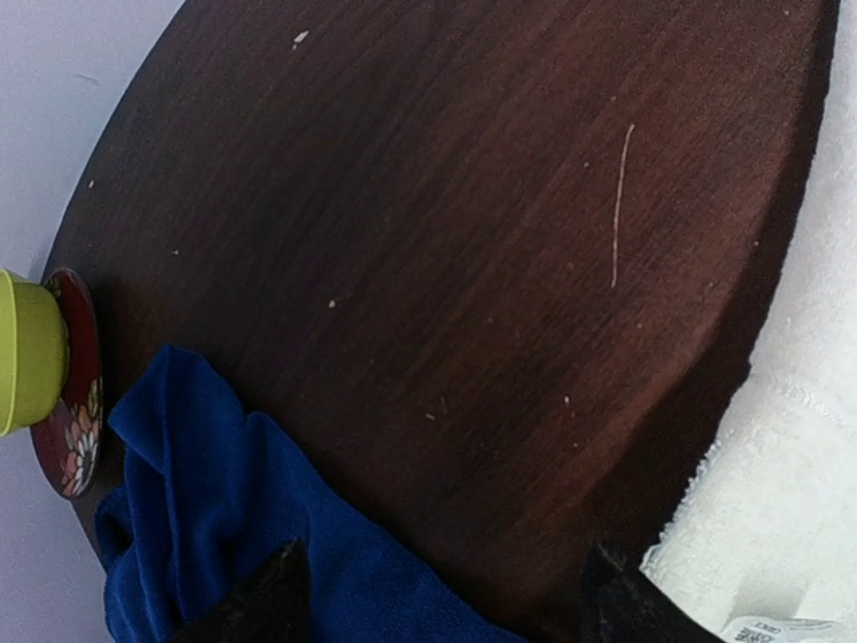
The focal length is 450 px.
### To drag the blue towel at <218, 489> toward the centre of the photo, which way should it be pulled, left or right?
right

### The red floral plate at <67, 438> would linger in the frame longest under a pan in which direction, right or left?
left

